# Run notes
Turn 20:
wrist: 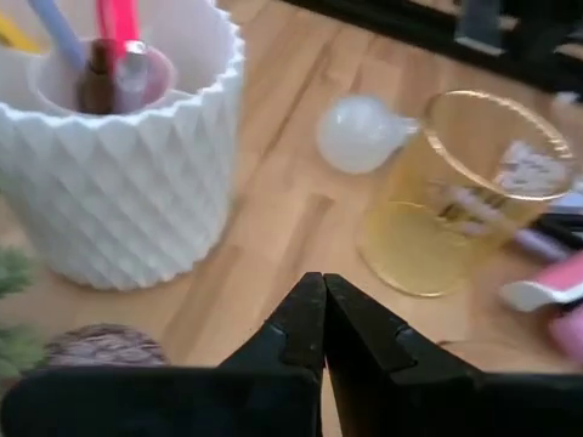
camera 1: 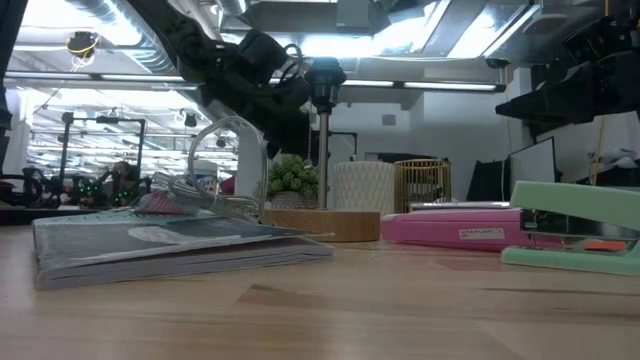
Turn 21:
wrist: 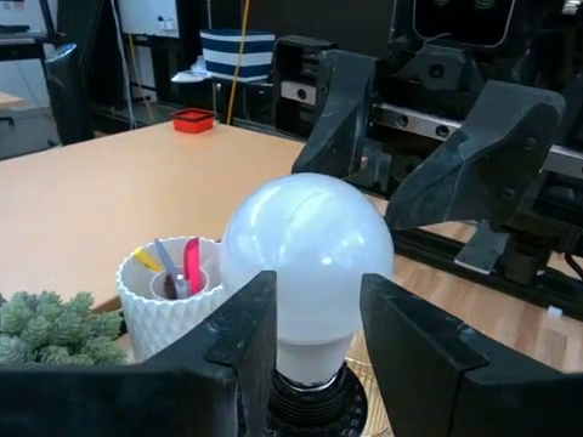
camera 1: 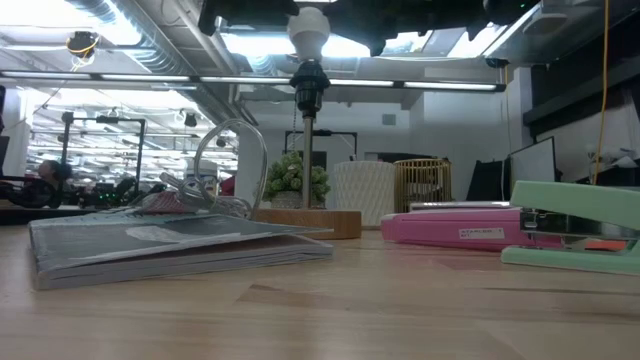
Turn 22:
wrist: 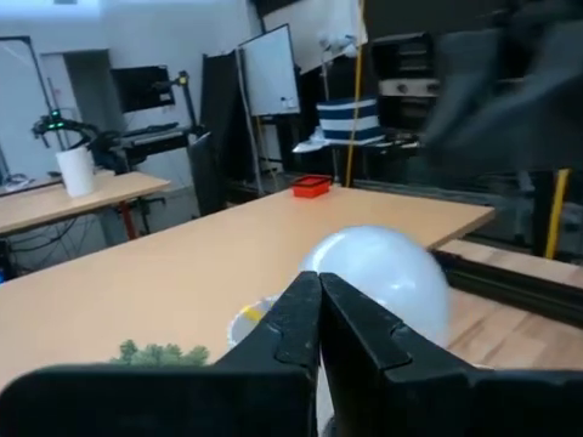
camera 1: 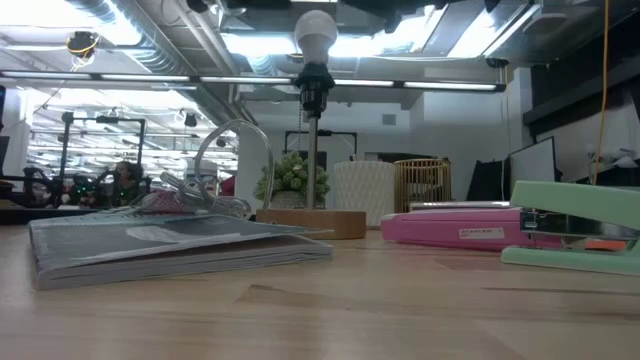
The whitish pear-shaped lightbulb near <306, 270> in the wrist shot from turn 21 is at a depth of 13.2 cm.
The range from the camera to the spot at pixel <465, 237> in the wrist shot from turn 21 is 71.9 cm.
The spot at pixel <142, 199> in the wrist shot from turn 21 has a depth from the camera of 83.6 cm.
